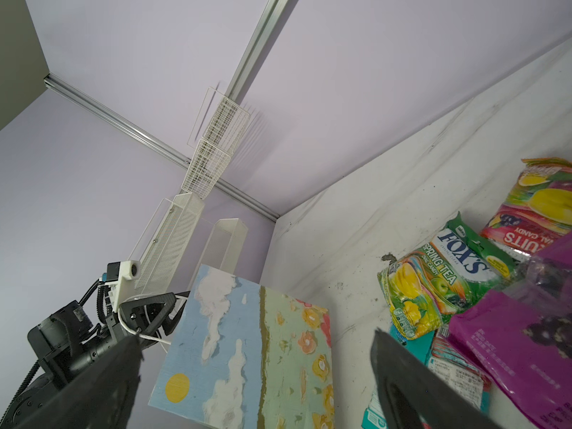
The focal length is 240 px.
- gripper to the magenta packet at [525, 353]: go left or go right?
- right
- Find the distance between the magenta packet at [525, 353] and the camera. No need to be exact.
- 19 cm
